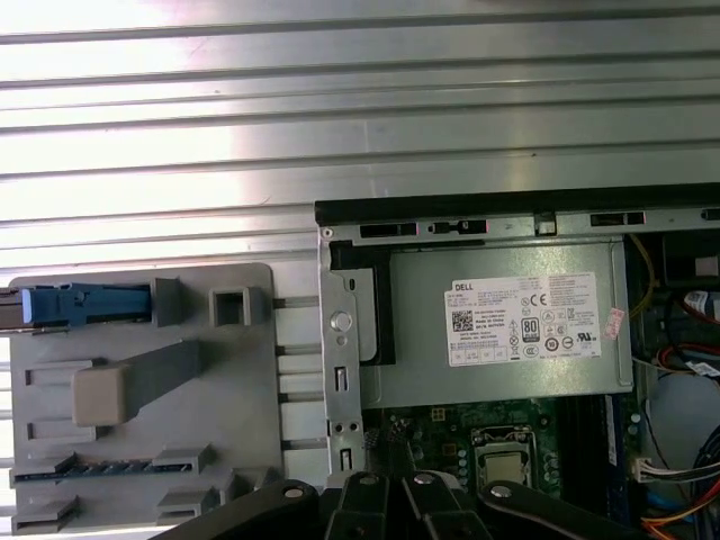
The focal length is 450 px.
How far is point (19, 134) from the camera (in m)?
0.378
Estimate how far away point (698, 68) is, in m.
0.390
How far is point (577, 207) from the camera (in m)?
0.213
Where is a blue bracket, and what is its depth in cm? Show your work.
Pixel: (75, 304)
Endpoints: (86, 284), (86, 323)
Apparent span = 323 − 284 = 39 px
Real span ≈ 2.3 cm
Distance from the camera = focal length × real span / apparent span = 450 × 2.3 / 39 = 26.5 cm
